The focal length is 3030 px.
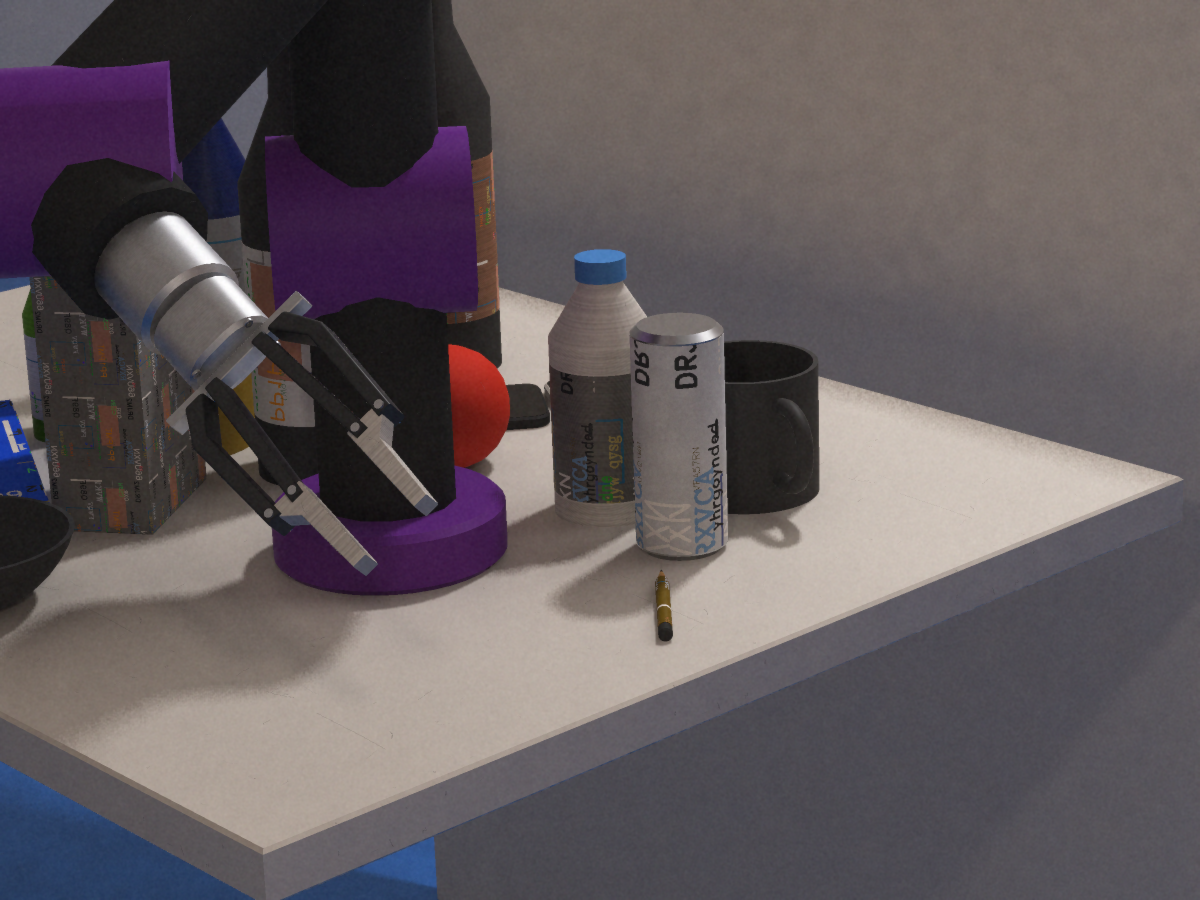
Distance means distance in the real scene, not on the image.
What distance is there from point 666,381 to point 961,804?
2.201 feet

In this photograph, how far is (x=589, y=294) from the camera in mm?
1757

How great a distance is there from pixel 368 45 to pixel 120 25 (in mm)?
159

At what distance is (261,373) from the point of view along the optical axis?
1.856 meters

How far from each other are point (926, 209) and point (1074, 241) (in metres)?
0.132

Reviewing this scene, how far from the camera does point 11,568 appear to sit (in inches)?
64.89

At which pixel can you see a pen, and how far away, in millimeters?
(663, 608), 1641 millimeters

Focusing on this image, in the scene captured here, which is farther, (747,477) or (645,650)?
(747,477)

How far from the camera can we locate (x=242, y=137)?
17.726 ft

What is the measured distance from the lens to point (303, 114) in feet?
5.392

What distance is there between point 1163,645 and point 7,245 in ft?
3.029

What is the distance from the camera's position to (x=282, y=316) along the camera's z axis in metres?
1.417

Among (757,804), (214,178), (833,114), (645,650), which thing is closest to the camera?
(645,650)

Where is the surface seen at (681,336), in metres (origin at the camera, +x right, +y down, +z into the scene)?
(0.045, -0.063, 1.685)

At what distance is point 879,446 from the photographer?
1905 mm

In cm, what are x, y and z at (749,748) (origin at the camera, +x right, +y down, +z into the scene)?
(11.9, 23.7, 240.8)

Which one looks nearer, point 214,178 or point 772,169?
point 214,178

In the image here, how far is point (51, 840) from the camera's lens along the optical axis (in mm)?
2931
